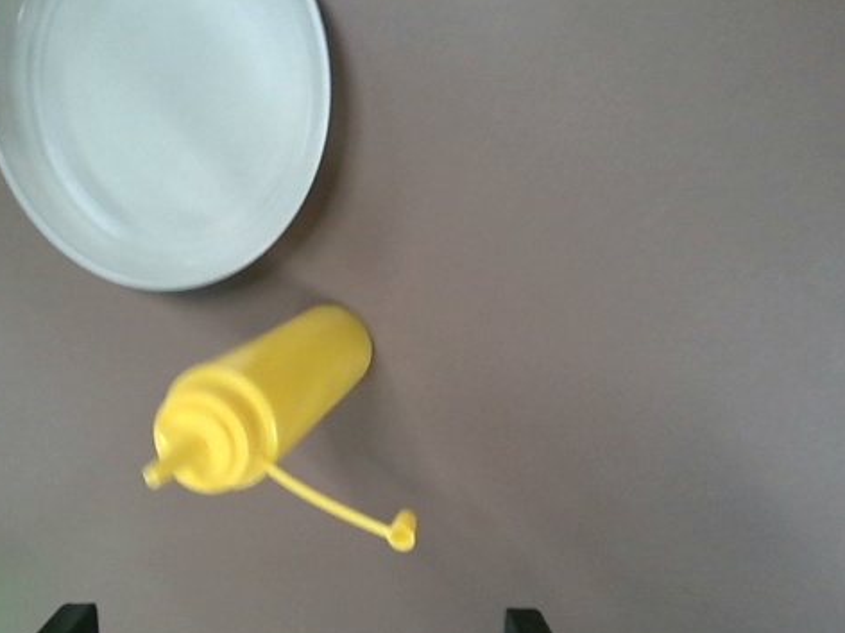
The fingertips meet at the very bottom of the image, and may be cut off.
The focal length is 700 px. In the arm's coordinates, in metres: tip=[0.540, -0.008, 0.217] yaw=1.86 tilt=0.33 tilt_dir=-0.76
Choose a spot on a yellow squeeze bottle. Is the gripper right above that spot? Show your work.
Yellow squeeze bottle: pixel (231, 415)
Where the gripper would land: (448, 374)
Offset right in the picture ≈ -0.054 m
Offset up in the picture ≈ 0.022 m (measured parallel to the ground, though from here the point appears below the landing spot)
Picture right, in the arm's axes = (cos(yaw), sin(yaw)) = (cos(1.86), sin(1.86)) = (-0.285, 0.958)
Picture up, in the arm's axes = (-sin(yaw), cos(yaw)) = (-0.958, -0.285)
Move = offset right × picture right + offset up × picture up = -0.054 × (-0.285, 0.958) + 0.022 × (-0.958, -0.285) = (-0.006, -0.058) m
Target = tip + move = (0.540, -0.008) + (-0.006, -0.058) = (0.534, -0.066) m
Length of the move = √((-0.006)² + (-0.058)²) = 0.058 m
Lined up (within 0.02 m)? 0.058 ≥ 0.02, so no
